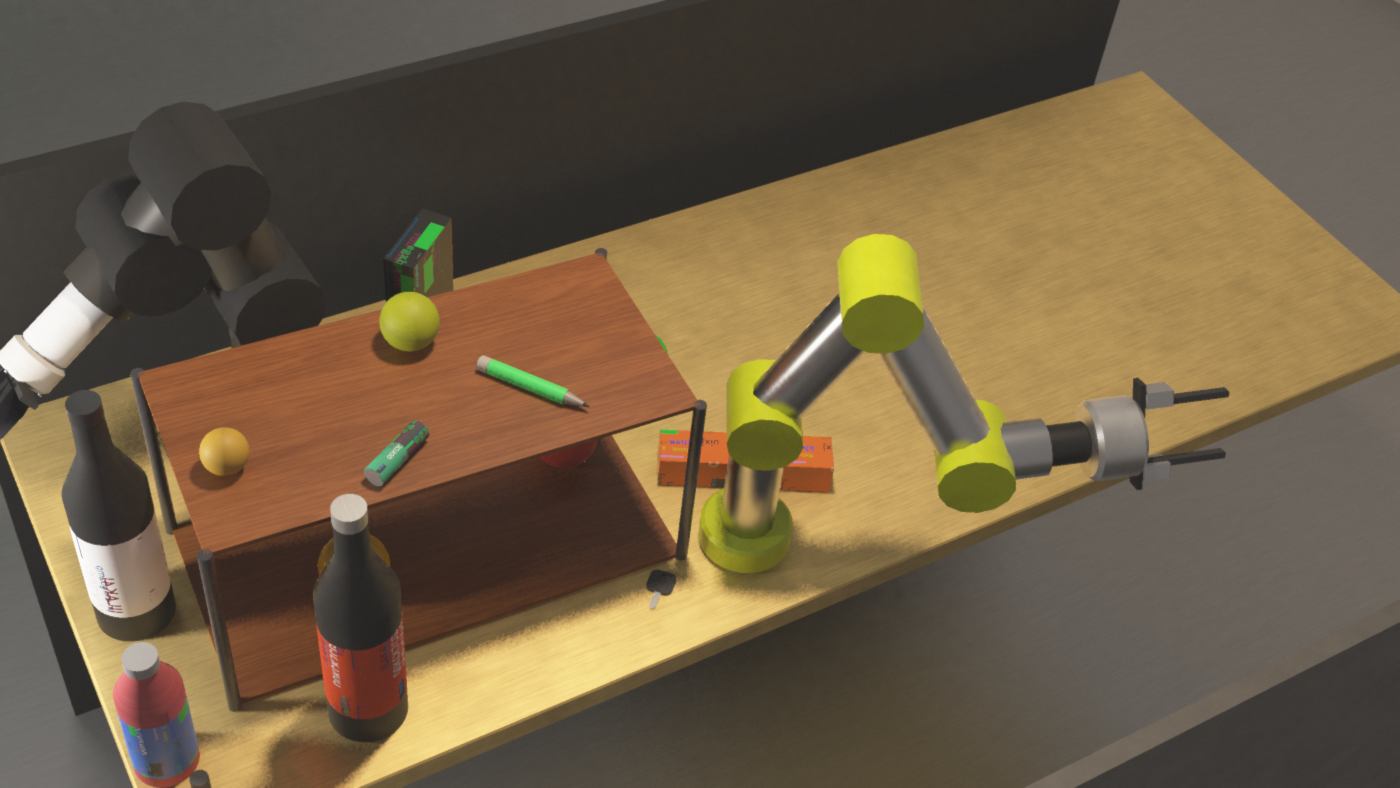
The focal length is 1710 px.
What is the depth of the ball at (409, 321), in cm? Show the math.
True size ≈ 5.5 cm
Edges: (380, 321), (439, 321)
Size in the image = 439 - 380 = 59 px
Depth = focal length · true size / size in the image = 1710 · 5.5 / 59 = 159.4 cm
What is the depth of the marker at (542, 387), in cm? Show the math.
True size ≈ 11.8 cm
Edges: (477, 361), (589, 406)
Size in the image = √((589 - 477)² + (406 - 361)²) = 121 px
Depth = focal length · true size / size in the image = 1710 · 11.8 / 121 = 166.8 cm
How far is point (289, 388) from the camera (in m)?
1.60
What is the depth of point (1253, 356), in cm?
208.6
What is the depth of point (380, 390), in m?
1.61
